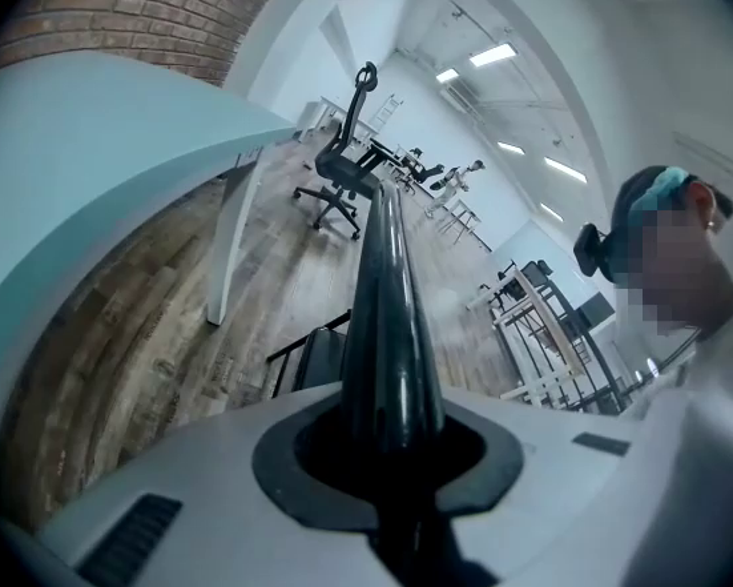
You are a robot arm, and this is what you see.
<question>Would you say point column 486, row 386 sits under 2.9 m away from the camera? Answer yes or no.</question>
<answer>Yes.</answer>
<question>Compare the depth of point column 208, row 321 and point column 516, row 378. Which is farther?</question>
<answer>Point column 516, row 378.</answer>
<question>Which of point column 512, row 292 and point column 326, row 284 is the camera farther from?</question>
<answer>Point column 512, row 292.</answer>
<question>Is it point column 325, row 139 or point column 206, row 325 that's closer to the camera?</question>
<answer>Point column 206, row 325.</answer>
